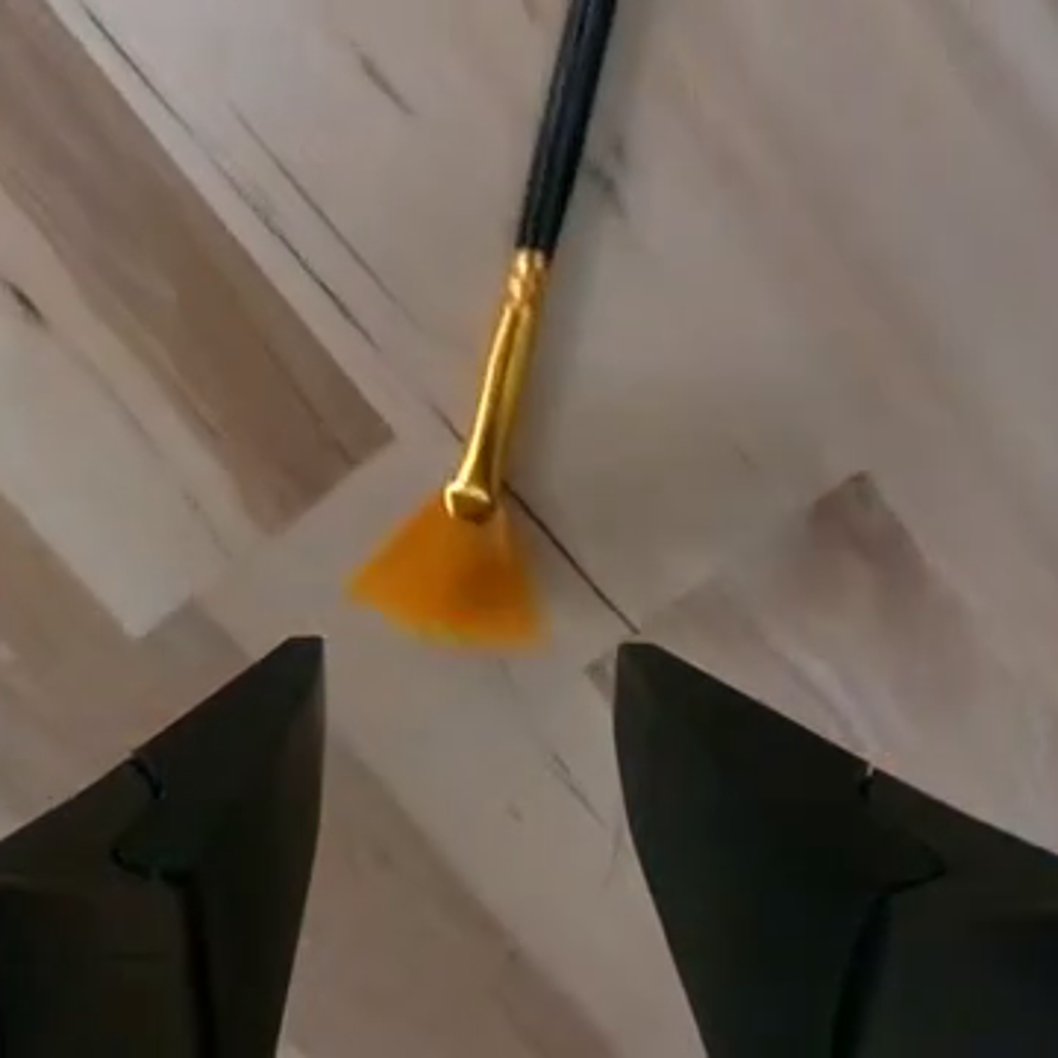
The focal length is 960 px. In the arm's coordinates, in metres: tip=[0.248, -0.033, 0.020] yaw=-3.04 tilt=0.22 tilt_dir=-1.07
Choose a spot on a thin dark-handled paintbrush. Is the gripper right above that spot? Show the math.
Thin dark-handled paintbrush: pixel (451, 583)
Spot straight below the gripper: (476, 664)
Gap right in the picture ≈ -0.004 m
Gap up in the picture ≈ 0.010 m
Picture right, in the arm's axes = (cos(yaw), sin(yaw)) = (cos(-3.04), sin(-3.04)) = (-0.995, -0.101)
Picture up, in the arm's axes = (-sin(yaw), cos(yaw)) = (0.101, -0.995)
Move = gap right × picture right + gap up × picture up = -0.004 × (-0.995, -0.101) + 0.010 × (0.101, -0.995) = (0.005, -0.010) m
Target = tip + move = (0.248, -0.033) + (0.005, -0.010) = (0.253, -0.043) m
Length of the move = √(0.005² + (-0.010)²) = 0.011 m
Lined up (within 0.02 m)? 0.011 < 0.02, so yes
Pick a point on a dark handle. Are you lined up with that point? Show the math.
Dark handle: pixel (580, 86)
Spot straight below the gripper: (476, 664)
Gap right in the picture ≈ 0.011 m
Gap up in the picture ≈ 0.069 m
Picture right, in the arm's axes = (cos(yaw), sin(yaw)) = (cos(-3.04), sin(-3.04)) = (-0.995, -0.101)
Picture up, in the arm's axes = (-sin(yaw), cos(yaw)) = (0.101, -0.995)
Move = gap right × picture right + gap up × picture up = 0.011 × (-0.995, -0.101) + 0.069 × (0.101, -0.995) = (-0.004, -0.070) m
Target = tip + move = (0.248, -0.033) + (-0.004, -0.070) = (0.244, -0.103) m
Length of the move = √((-0.004)² + (-0.070)²) = 0.070 m
Lined up (within 0.02 m)? 0.070 ≥ 0.02, so no
